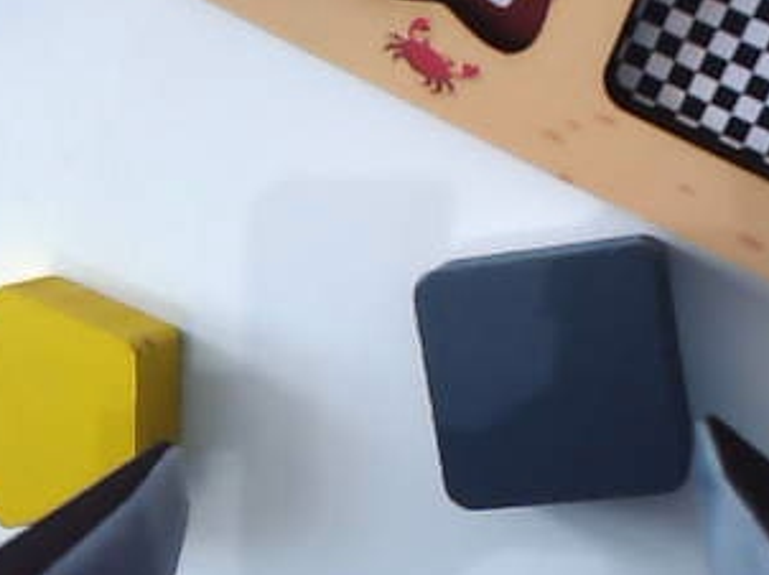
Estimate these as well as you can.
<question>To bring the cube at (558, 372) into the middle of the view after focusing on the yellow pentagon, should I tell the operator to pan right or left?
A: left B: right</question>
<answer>B</answer>
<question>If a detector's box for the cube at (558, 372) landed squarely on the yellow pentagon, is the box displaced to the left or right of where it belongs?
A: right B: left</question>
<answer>B</answer>
